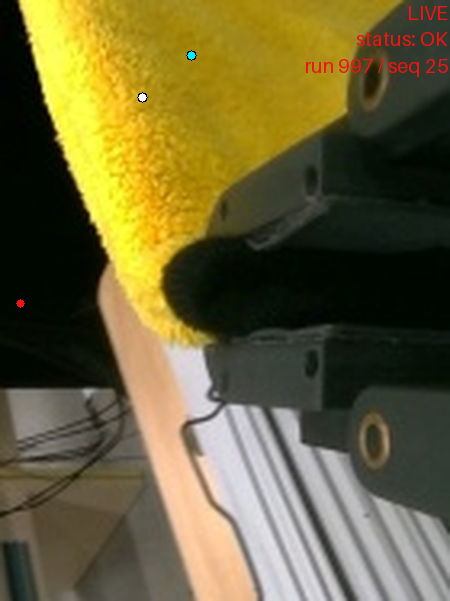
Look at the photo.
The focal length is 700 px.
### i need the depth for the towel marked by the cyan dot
~0.141 meters

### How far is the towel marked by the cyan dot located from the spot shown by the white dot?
~0.024 meters

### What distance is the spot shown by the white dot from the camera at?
~0.123 meters

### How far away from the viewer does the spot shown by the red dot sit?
~1.553 meters

